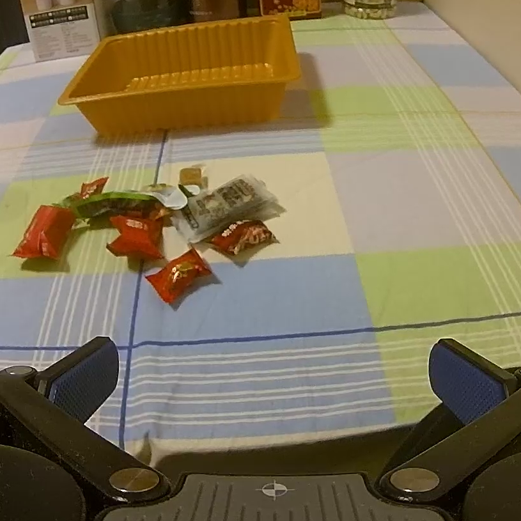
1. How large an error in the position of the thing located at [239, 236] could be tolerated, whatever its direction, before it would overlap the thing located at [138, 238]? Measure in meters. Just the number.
0.04
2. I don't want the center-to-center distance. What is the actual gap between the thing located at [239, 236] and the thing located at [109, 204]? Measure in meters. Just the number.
0.05
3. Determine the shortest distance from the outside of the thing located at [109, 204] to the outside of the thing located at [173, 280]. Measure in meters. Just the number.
0.06
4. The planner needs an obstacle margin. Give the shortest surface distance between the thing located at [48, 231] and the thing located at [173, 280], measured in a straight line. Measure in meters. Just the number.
0.09
